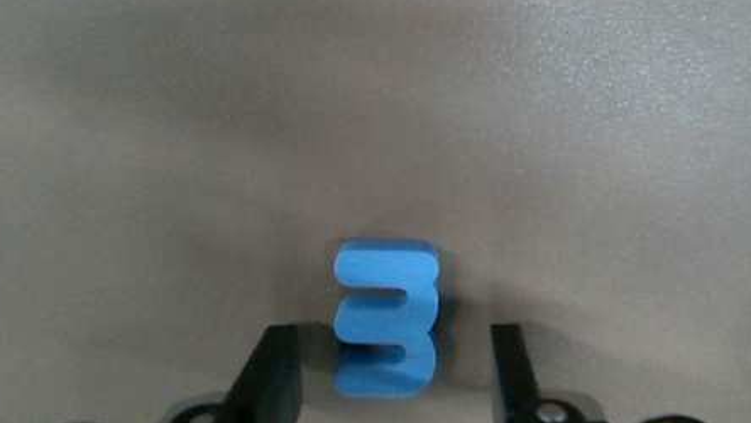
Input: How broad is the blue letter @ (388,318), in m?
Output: 0.024 meters
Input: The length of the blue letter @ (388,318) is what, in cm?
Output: 3.8 centimeters
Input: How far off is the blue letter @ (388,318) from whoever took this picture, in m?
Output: 0.152 meters
